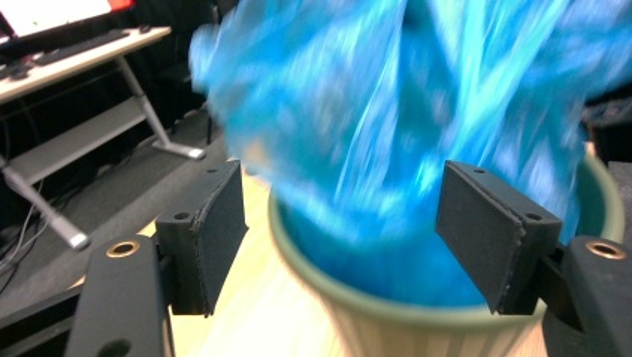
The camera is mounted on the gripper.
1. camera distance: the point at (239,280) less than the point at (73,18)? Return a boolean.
True
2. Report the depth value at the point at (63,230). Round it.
5 ft.
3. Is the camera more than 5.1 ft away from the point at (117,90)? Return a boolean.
True
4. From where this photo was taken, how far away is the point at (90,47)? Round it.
5 ft.
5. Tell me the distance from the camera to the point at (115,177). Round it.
7 ft.
